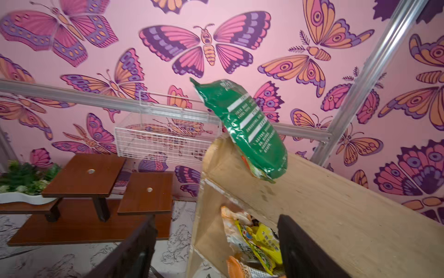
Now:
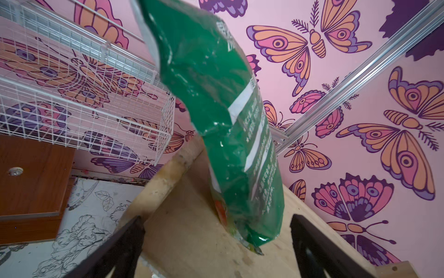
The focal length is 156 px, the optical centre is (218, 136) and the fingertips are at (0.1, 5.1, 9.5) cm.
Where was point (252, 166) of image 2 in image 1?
[245, 127]
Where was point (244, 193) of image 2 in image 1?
[243, 141]
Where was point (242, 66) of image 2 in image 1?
[233, 94]
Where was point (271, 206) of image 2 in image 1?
[268, 151]
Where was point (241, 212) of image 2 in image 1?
[246, 151]
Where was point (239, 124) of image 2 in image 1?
[233, 112]
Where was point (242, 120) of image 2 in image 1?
[235, 111]
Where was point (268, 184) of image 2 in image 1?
[264, 140]
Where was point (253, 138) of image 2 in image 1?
[244, 117]
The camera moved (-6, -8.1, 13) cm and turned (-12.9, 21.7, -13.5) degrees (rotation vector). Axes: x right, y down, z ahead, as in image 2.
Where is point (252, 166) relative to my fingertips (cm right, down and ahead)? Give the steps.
In image 1: (245, 127)
Lens distortion: small
With the camera's turn undone = (245, 127) rotated by (12.9, -21.7, 13.5) degrees = (191, 90)
Shift in y = 90 - 166 = -76 px
Pixels from centre = 90 - 136 = -46 px
Depth = (focal length * move down - pixels from centre * move ahead) / shift = (156 * (-8.1) - (-46) * 13) / (-76) = (-1263.6 - (-598)) / (-76) = -665.6 / (-76) = 8.8 cm
Right of the camera: about 1.9 cm
Down from the camera: about 1.5 cm
From the fingertips = (right, down, depth) - fingertips = (1.9, 1.5, 8.8) - (0.1, 5.1, 9.5) = (1.8, -3.6, -0.7) cm
Between the fingers? no
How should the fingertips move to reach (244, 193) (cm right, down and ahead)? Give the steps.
In image 1: (243, 141)
Lens distortion: small
With the camera's turn undone = (243, 141) rotated by (12.9, -21.7, 13.5) degrees = (186, 104)
Shift in y = 104 - 193 = -89 px
Pixels from centre = 104 - 136 = -32 px
Depth = (focal length * move down - pixels from centre * move ahead) / shift = (156 * (-8.1) - (-32) * 13) / (-89) = (-1263.6 - (-416)) / (-89) = -847.6 / (-89) = 9.5 cm
Right of the camera: about 1.6 cm
Down from the camera: about 3.2 cm
From the fingertips = (right, down, depth) - fingertips = (1.6, 3.2, 9.5) - (0.1, 5.1, 9.5) = (1.5, -1.9, 0.0) cm
Between the fingers? maybe
